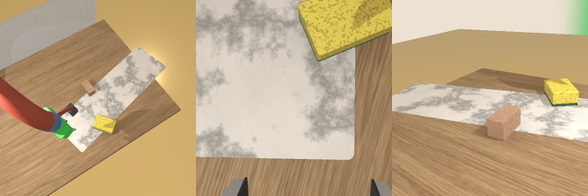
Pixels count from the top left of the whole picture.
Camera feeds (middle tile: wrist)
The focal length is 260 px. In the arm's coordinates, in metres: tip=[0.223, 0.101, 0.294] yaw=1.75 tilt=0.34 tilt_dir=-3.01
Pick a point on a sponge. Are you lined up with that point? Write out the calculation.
Sponge: at (344, 23)
Where the gripper would land: (307, 136)
Gap right in the image ≈ 0.041 m
Gap up in the image ≈ 0.131 m
Image right, in the arm's axes = (cos(yaw), sin(yaw)) = (cos(1.75), sin(1.75)) = (-0.178, 0.984)
Image up, in the arm's axes = (-sin(yaw), cos(yaw)) = (-0.984, -0.178)
Move = gap right × image right + gap up × image up = 0.041 × (-0.178, 0.984) + 0.131 × (-0.984, -0.178) = (-0.136, 0.017) m
Target = tip + move = (0.223, 0.101) + (-0.136, 0.017) = (0.087, 0.118) m
Distance to move = √((-0.136)² + 0.017²) = 0.137 m
Lined up (within 0.02 m)? 0.137 ≥ 0.02, so no
